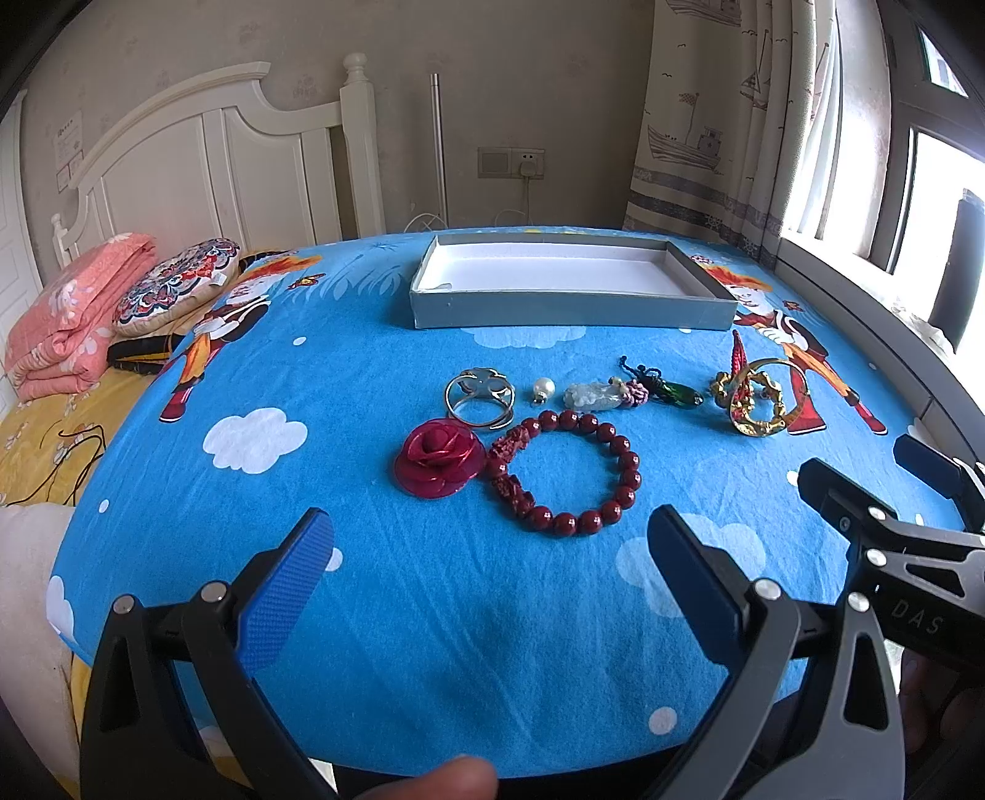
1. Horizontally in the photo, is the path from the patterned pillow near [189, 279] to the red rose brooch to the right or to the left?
Right.
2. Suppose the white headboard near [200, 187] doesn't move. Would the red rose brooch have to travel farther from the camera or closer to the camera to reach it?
Farther.
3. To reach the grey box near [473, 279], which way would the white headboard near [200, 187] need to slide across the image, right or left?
Right.
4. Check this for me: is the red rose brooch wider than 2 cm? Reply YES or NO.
YES.
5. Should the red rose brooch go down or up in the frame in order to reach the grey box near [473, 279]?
Up.
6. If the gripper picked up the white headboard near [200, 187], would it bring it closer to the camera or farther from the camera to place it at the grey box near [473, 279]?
Closer.
